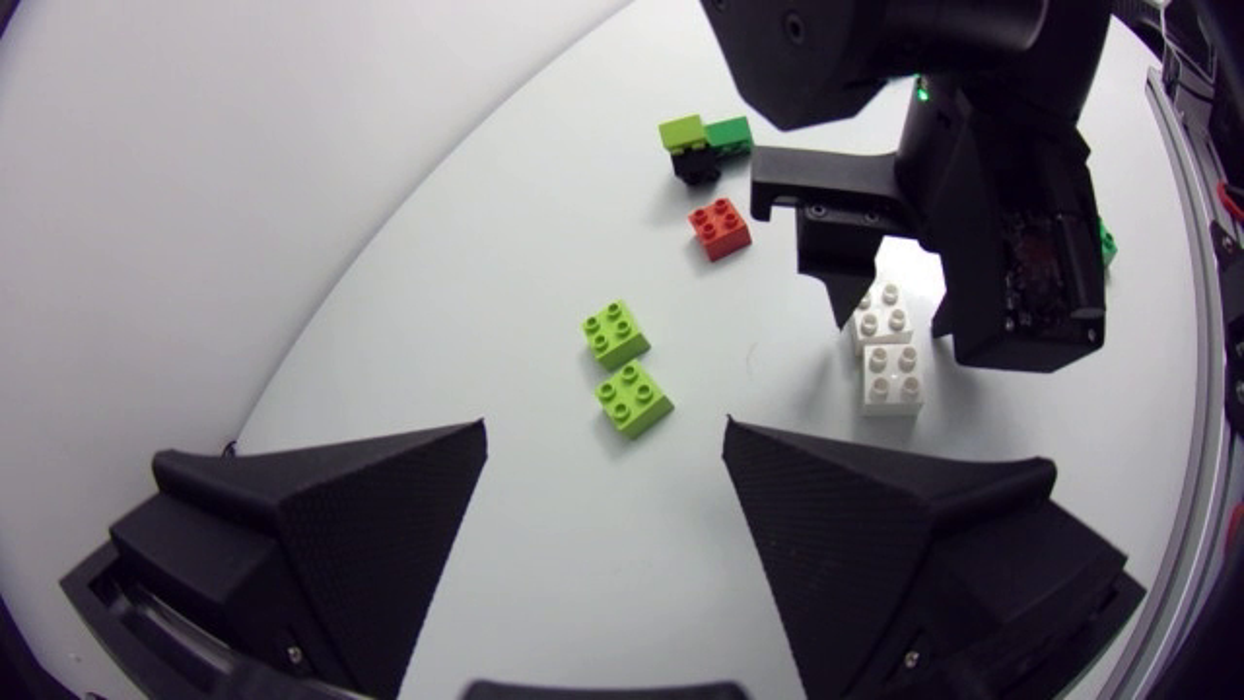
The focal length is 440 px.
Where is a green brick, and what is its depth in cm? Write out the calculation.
Location: (636, 405)
Edges: (612, 375), (652, 425)
Apparent span = √((652 - 612)² + (425 - 375)²) = 64 px
Actual span ≈ 3.6 cm
Distance from the camera = focal length · actual span / apparent span = 440 · 3.6 / 64 = 24.8 cm
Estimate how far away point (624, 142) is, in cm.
41.1
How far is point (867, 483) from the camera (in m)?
0.053
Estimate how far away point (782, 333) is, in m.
0.237
